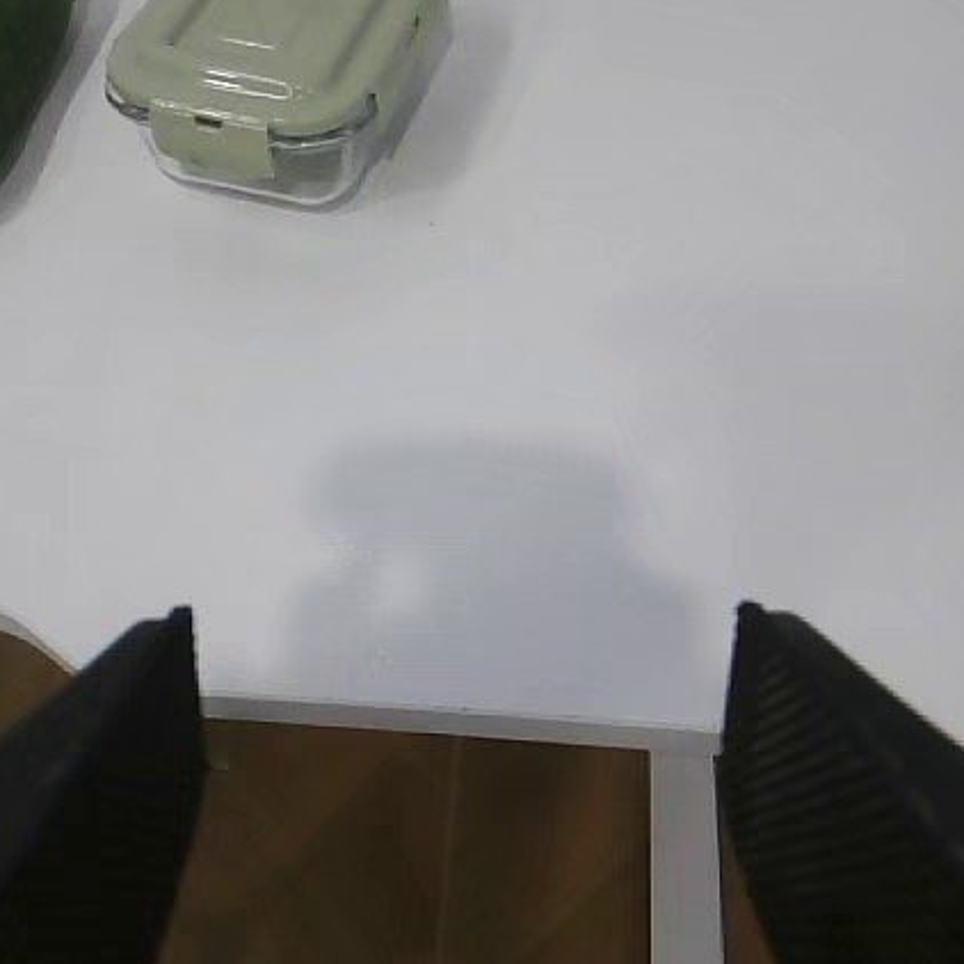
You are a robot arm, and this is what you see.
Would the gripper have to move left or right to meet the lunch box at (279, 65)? My answer: left.
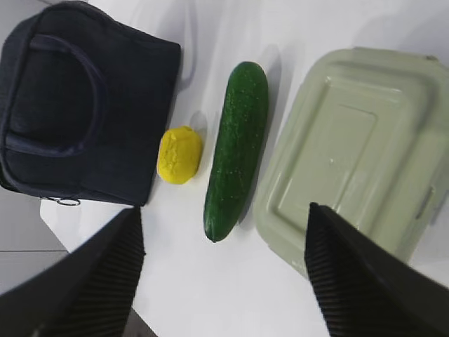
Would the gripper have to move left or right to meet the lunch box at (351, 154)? My answer: right.
